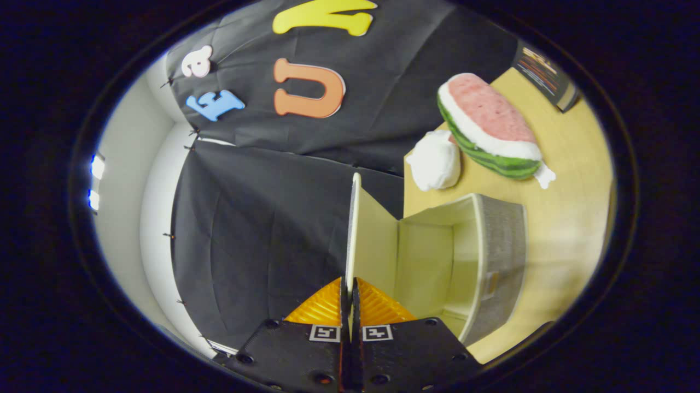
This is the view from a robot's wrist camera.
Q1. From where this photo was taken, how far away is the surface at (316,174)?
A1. Approximately 0.992 m.

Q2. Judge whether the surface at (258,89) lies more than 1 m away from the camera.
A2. No.

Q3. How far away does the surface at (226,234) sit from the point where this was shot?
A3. Approximately 0.815 m.

